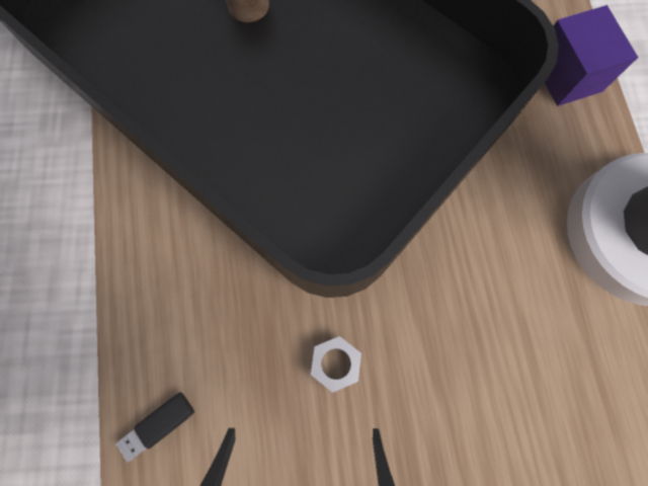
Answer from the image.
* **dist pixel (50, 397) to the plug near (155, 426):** 66 millimetres.
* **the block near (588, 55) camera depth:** 263 millimetres.
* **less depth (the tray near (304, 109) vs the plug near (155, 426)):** The plug.
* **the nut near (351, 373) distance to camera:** 240 millimetres.
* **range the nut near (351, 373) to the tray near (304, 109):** 167 millimetres.
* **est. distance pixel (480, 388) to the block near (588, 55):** 205 millimetres.
